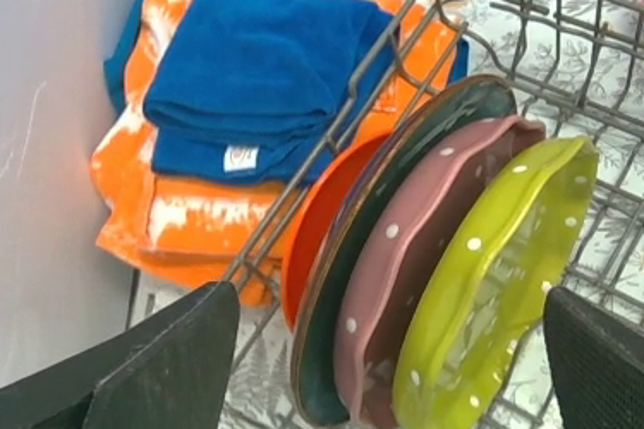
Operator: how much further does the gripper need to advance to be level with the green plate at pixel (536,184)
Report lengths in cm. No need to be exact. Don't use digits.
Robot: twelve centimetres
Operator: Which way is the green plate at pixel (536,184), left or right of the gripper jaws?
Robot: right
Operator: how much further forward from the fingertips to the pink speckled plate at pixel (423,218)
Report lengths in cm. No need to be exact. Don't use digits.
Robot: ten centimetres
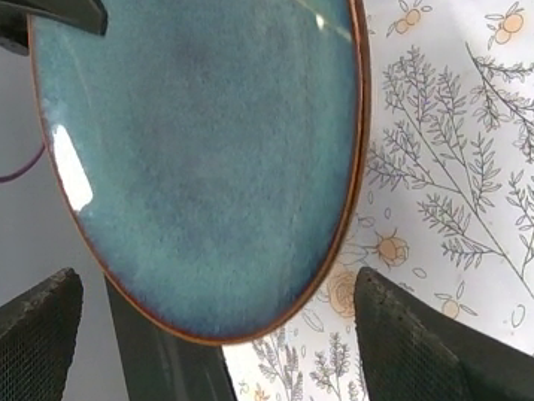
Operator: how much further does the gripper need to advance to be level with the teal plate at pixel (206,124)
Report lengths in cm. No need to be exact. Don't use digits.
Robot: nine centimetres
